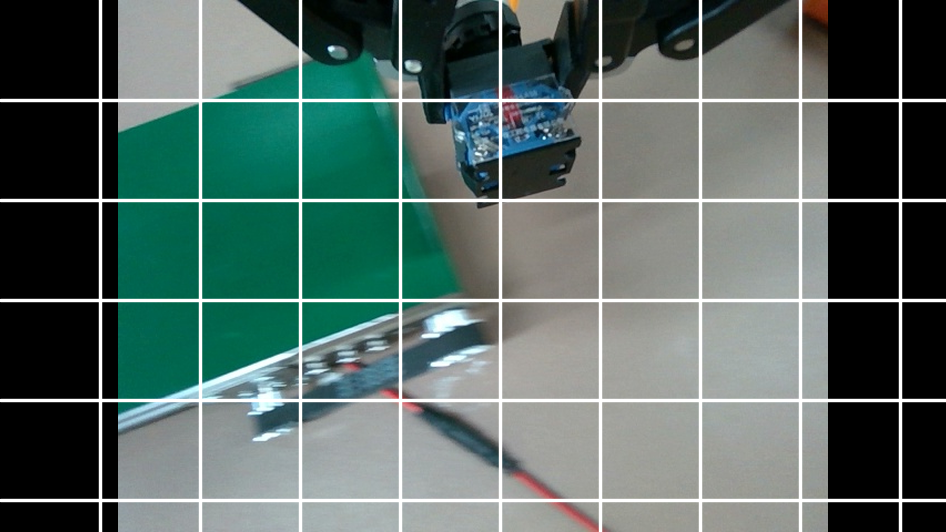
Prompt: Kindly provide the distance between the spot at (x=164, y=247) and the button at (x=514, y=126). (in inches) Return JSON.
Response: {"result_in": 7.2}

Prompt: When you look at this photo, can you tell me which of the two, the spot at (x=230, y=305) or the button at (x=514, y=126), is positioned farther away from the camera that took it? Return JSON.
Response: {"result": "spot at (x=230, y=305)"}

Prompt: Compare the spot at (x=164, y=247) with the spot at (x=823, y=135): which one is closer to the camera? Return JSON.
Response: {"result": "spot at (x=164, y=247)"}

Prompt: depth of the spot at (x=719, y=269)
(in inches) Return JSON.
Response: {"result_in": 9.7}

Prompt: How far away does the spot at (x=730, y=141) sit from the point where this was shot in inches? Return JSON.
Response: {"result_in": 10.6}

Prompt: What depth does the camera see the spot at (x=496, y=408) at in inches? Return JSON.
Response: {"result_in": 9.3}

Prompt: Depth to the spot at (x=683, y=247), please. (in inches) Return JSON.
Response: {"result_in": 9.9}

